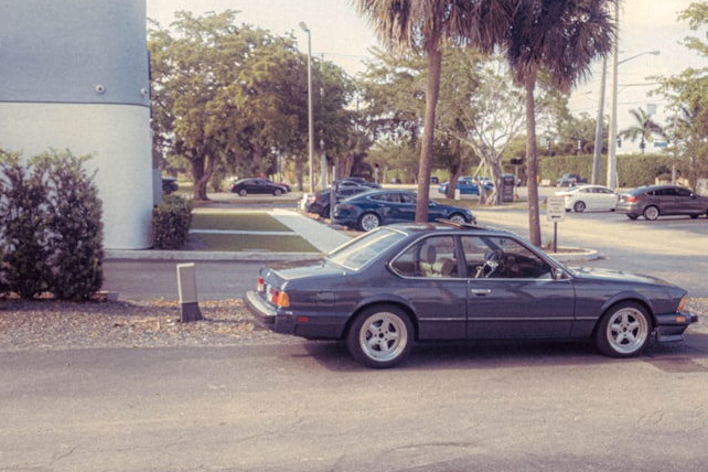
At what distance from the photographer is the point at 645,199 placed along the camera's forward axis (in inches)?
1396

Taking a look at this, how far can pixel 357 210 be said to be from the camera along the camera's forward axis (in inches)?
1078

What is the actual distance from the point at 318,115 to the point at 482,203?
10743 mm

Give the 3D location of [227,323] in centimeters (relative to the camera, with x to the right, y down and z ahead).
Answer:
(-154, 107, 1050)

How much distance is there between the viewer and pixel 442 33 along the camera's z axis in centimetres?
1783

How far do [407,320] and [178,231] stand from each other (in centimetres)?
1274

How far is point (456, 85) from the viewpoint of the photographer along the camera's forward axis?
146 ft

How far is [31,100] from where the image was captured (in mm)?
18810

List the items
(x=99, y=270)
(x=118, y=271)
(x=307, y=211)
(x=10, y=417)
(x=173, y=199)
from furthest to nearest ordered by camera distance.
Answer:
(x=307, y=211) > (x=173, y=199) > (x=118, y=271) > (x=99, y=270) > (x=10, y=417)

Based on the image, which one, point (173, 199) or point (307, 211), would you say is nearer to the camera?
point (173, 199)

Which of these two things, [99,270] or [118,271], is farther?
[118,271]

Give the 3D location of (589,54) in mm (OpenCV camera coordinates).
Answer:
(5217, -4015, 19098)

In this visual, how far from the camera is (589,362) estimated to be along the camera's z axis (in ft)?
28.8

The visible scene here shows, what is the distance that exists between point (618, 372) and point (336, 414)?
10.3 ft

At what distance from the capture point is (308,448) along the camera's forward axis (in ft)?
19.6

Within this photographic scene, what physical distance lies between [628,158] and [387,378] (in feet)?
219

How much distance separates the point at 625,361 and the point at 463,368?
1.78 m

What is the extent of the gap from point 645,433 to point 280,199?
5151 cm

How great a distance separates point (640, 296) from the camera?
8.93m

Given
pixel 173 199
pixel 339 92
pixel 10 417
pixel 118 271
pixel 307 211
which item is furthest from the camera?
pixel 339 92

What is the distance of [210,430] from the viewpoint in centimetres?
636

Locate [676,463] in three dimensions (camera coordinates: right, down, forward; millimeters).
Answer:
(2176, 1536, 5709)

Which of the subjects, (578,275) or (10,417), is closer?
(10,417)
